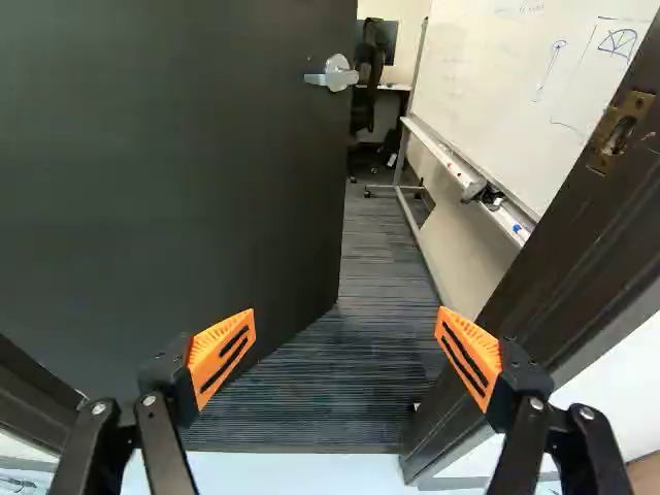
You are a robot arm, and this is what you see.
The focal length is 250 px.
The silvery metal lever handle seen at (x=332, y=75) is how far from the camera? Answer in a sentence.
It's 0.573 m away.
Need to know how much deeper pixel (x=352, y=371) is than pixel (x=572, y=149). Tell me briefly.
0.473 m behind.
closer to camera: the whiteboard seen at (x=547, y=102) or pixel (x=76, y=177)? Answer in a sentence.
That would be pixel (x=76, y=177).
